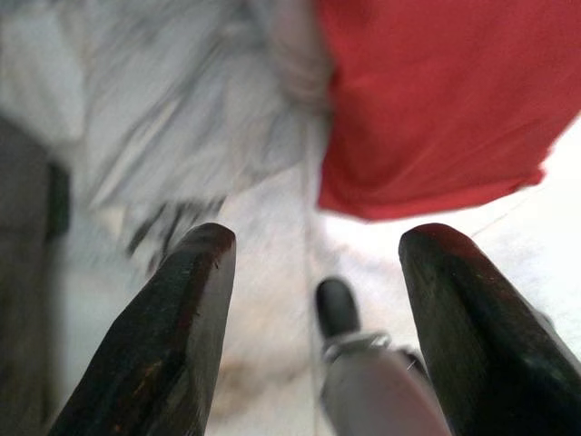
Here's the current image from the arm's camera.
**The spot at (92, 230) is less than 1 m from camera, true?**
yes

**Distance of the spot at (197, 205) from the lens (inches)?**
26.4 in

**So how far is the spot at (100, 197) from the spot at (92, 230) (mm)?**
64 mm

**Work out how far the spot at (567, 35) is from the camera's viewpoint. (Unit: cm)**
35.2 cm

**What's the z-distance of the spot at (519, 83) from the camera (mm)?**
386 mm

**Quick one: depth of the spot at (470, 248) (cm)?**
7.9 cm

